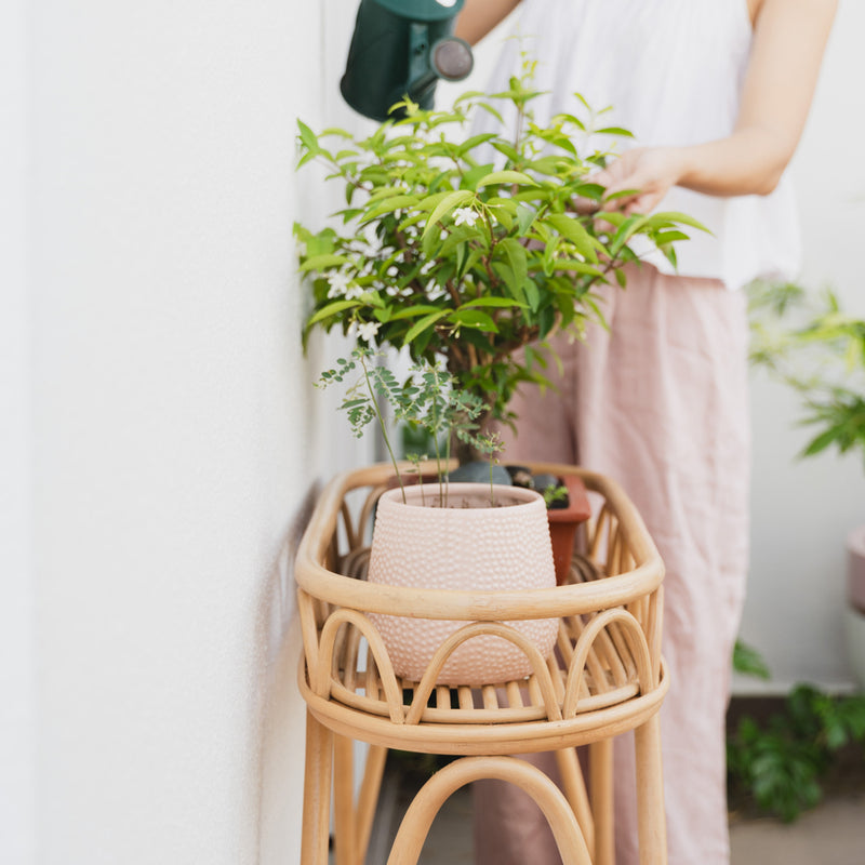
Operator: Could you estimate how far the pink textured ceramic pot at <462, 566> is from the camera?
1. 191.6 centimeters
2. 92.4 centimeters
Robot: 2
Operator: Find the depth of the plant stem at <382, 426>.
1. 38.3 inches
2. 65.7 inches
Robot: 1
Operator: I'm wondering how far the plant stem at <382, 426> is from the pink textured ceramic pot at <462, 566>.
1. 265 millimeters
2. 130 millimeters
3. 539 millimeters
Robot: 2
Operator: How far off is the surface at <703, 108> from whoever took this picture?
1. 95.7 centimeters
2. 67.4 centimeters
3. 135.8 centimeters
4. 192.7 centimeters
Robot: 3
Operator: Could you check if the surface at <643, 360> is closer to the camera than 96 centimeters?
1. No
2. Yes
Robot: 1
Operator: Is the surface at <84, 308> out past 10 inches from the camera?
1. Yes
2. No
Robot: 1
